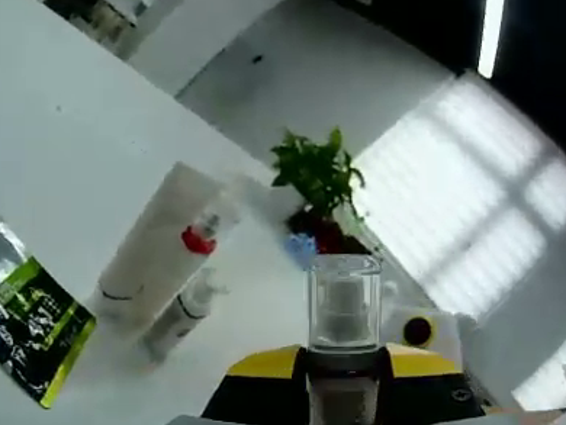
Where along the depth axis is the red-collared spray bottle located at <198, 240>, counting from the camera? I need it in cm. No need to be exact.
about 28cm

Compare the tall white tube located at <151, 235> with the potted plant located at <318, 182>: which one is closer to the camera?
the tall white tube

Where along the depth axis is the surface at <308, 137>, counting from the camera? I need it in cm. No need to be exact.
about 270cm

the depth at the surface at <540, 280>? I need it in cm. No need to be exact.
about 165cm

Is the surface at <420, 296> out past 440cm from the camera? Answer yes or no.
no

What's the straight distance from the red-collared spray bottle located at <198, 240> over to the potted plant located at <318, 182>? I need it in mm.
about 760mm

